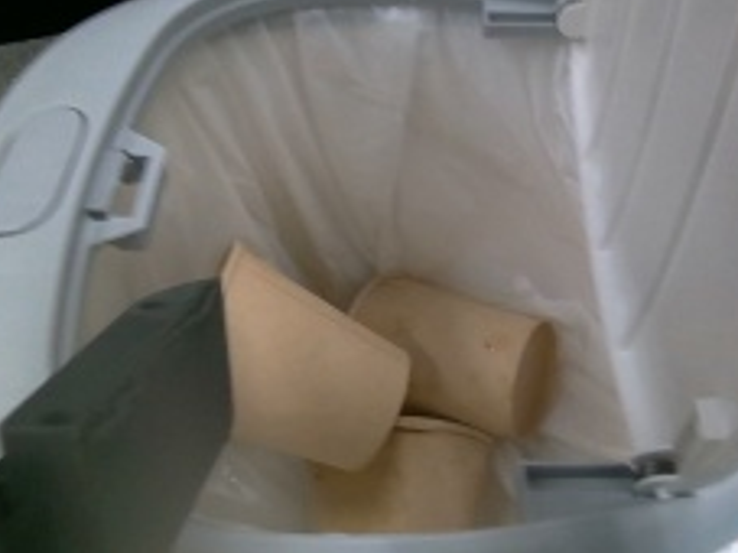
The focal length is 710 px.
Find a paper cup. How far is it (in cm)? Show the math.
Location: (479, 346)
Edge pixels: (432, 411), (467, 299)
Apparent size = sqrt((467 - 432)^2 + (411 - 299)^2) = 117 px
Actual size: about 5.2 cm
Distance = focal length * actual size / apparent size = 710 * 5.2 / 117 = 31.6 cm
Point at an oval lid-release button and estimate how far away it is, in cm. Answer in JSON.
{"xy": [27, 183], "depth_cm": 16.9}
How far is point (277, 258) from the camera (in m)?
0.308
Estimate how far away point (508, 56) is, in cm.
23.7
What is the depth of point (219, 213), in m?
0.271
